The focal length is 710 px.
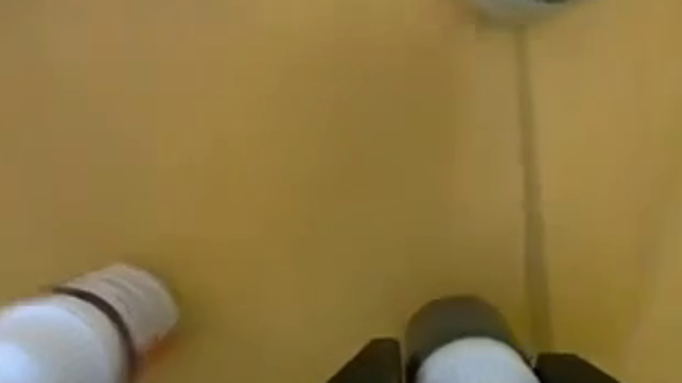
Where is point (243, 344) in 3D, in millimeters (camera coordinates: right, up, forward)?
(-17, -26, 123)

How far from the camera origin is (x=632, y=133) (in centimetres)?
11.5

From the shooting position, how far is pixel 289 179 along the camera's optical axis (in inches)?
4.71

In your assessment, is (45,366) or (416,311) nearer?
(45,366)

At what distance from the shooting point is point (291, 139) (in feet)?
0.39

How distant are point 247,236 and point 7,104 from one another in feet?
0.14

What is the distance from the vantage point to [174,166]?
121 mm

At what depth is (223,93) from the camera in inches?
4.69

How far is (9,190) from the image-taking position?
12.3cm

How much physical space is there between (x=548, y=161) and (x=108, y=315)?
0.236 feet

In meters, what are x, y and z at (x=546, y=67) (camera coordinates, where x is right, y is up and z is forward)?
(0.034, 0.020, 0.115)

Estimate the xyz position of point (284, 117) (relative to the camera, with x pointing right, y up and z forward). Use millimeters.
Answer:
(-9, 12, 119)

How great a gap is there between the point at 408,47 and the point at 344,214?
0.095 feet

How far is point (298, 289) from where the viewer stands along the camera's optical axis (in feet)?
0.40

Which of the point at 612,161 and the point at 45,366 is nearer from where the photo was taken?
the point at 45,366

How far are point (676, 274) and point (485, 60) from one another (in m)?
0.05

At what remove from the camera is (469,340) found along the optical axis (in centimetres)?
9.5

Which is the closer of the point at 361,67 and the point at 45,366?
the point at 45,366

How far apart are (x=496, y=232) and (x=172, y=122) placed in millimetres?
56

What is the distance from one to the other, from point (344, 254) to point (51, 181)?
49mm

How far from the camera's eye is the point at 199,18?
0.388 ft
